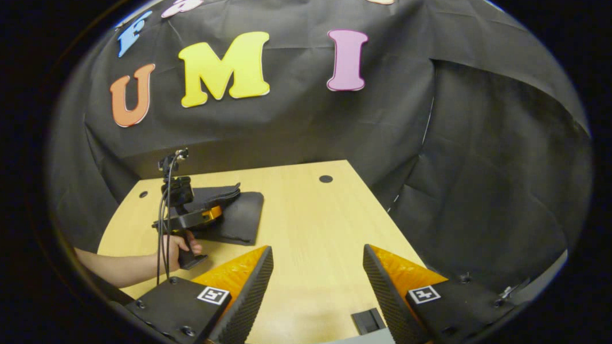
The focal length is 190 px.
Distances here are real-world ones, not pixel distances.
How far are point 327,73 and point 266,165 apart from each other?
0.502m

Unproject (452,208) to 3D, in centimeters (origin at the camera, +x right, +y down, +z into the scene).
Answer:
(75.3, 21.1, 71.7)

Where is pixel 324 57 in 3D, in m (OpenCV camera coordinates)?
(0.059, -0.486, 0.564)

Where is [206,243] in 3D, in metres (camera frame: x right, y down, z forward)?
(-0.293, 0.232, 0.443)

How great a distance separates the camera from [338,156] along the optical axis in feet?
2.744

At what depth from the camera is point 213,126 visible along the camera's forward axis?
0.652 meters

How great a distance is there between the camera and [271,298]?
0.319 metres

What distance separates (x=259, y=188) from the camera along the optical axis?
0.688 meters

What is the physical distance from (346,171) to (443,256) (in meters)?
0.870

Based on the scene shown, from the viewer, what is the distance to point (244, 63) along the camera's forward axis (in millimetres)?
539

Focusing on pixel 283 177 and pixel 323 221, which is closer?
pixel 323 221

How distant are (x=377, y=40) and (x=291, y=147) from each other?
2.145 ft

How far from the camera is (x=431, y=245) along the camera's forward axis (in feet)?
2.780

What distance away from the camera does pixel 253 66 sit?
550 mm

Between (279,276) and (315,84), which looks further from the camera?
(315,84)

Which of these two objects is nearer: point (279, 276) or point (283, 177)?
point (279, 276)

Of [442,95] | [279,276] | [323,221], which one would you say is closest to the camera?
[279,276]

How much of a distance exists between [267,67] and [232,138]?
1.133 ft

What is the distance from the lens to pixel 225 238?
45.7 centimetres

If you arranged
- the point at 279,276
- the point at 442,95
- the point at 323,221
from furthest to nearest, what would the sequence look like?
1. the point at 442,95
2. the point at 323,221
3. the point at 279,276

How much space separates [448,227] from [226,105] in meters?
1.259

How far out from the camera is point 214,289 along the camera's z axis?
0.229 ft

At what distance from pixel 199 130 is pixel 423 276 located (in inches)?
31.90
